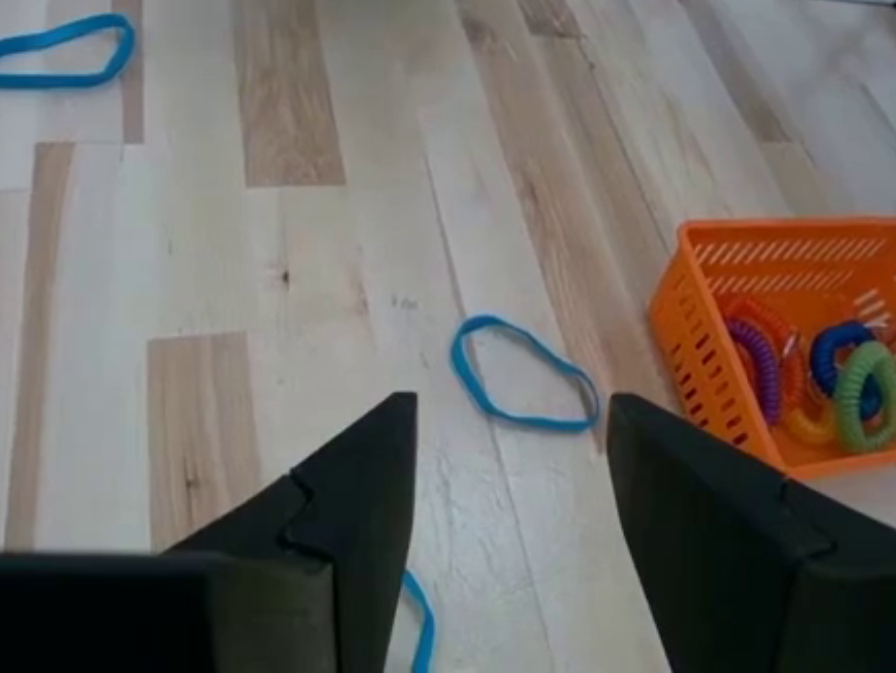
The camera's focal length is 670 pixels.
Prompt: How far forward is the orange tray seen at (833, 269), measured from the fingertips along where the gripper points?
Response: 232 millimeters.

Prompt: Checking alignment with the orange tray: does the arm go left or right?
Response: Right.

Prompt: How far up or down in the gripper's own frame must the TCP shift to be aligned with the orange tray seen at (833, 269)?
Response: Down 47 millimeters.

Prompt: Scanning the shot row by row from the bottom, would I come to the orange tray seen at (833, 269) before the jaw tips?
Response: No.

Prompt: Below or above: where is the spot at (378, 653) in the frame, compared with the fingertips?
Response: Below.

